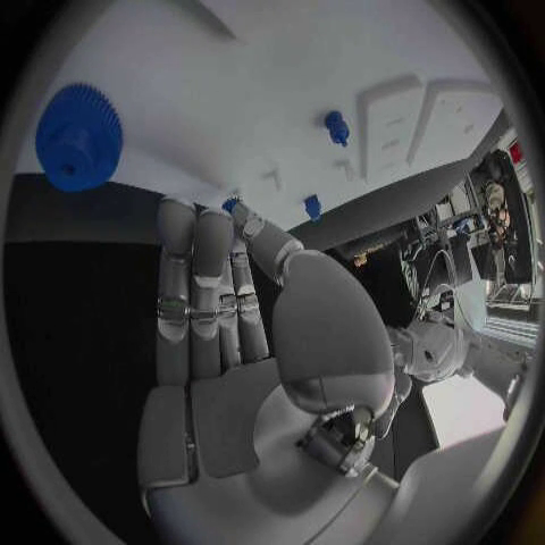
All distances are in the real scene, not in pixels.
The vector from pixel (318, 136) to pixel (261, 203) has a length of 3.7 inches.
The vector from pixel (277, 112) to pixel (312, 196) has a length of 4.7 inches.
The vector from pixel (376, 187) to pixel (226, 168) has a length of 8.5 inches.
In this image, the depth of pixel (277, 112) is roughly 3.0 inches.
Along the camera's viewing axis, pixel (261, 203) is 7.0 inches out.
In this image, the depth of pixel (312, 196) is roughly 7.2 inches.
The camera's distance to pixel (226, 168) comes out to 4.4 inches.
